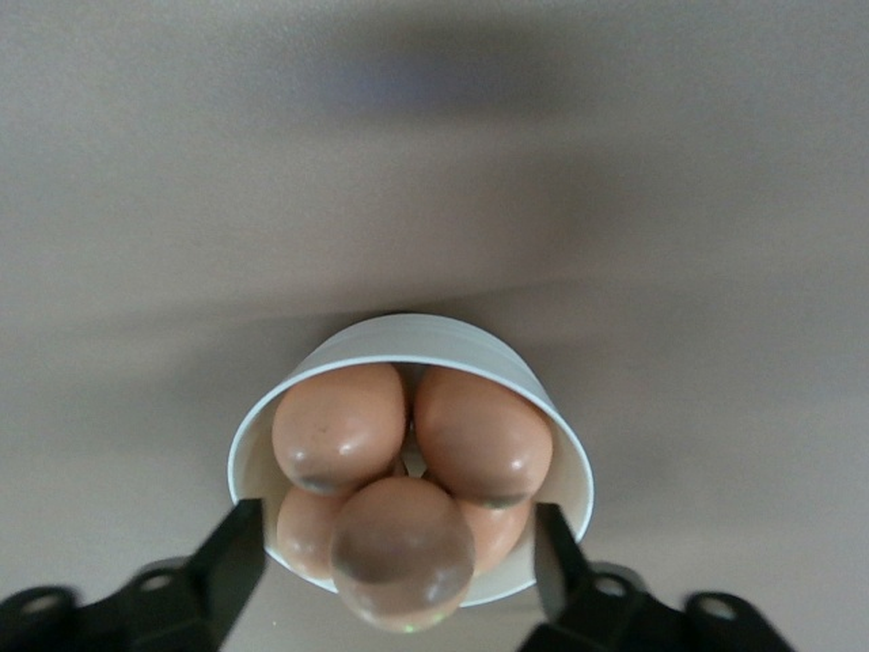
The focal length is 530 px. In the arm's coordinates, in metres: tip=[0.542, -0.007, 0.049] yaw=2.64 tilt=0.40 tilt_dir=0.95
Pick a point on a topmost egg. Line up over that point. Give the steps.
Topmost egg: pixel (403, 550)
Going straight down, the gripper lands at: (403, 519)
Error right in the picture ≈ 0.002 m
Error up in the picture ≈ 0.008 m (as if seen from straight overhead; perspective puts the point's pixel below the landing spot)
Picture right, in the arm's axes = (cos(yaw), sin(yaw)) = (cos(2.64), sin(2.64)) = (-0.877, 0.481)
Picture up, in the arm's axes = (-sin(yaw), cos(yaw)) = (-0.481, -0.877)
Move = error right · picture right + error up · picture up = 0.002 · (-0.877, 0.481) + 0.008 · (-0.481, -0.877) = (-0.006, -0.006) m
Goal = tip + move = (0.542, -0.007) + (-0.006, -0.006) = (0.536, -0.013) m
Distance to move = √((-0.006)² + (-0.006)²) = 0.008 m
Lined up before moving (within 0.02 m)? 0.008 < 0.02, so yes
